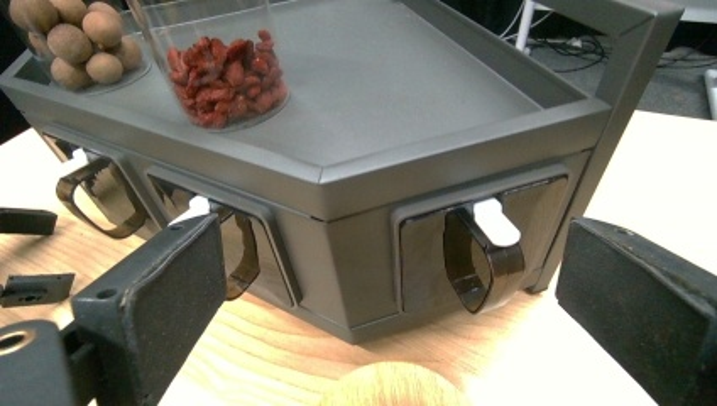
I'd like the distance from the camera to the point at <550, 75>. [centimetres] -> 17.7 cm
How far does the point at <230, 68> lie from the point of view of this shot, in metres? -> 0.181 m
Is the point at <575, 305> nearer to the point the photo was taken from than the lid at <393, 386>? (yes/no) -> yes
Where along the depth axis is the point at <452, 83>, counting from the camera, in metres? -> 0.214 m
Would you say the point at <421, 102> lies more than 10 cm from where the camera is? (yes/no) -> yes
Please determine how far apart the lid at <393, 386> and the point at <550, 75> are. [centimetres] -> 15.9 cm
